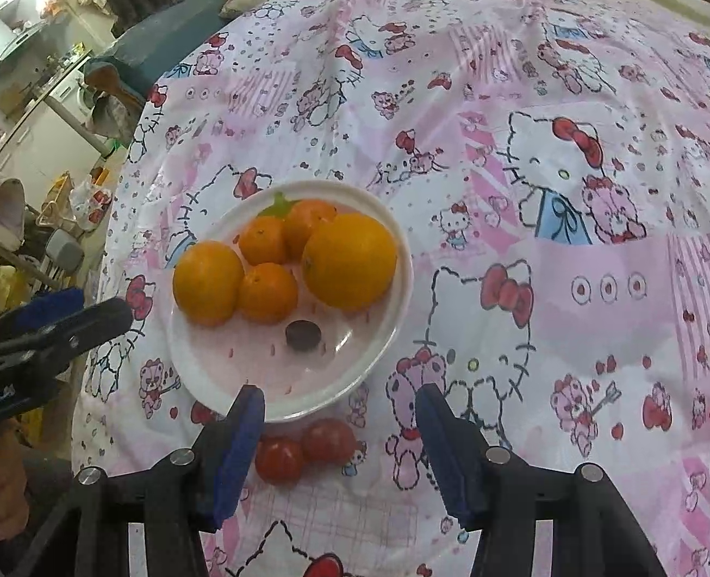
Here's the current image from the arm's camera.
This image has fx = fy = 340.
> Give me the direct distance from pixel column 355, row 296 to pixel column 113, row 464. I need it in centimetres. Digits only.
26.5
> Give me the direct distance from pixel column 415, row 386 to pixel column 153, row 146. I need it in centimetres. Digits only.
47.6
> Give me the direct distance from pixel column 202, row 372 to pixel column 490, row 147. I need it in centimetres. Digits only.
28.7
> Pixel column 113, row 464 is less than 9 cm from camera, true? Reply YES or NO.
NO
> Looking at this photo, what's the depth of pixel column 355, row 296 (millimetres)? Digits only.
204
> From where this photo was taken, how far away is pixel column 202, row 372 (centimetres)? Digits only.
22.5
